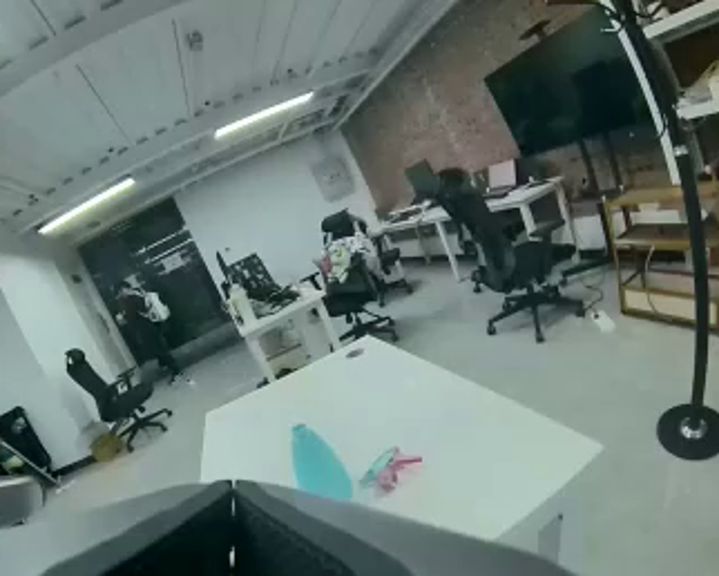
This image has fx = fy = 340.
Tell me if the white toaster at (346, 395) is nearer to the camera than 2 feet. can't see any white toaster
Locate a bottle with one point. (318, 463)
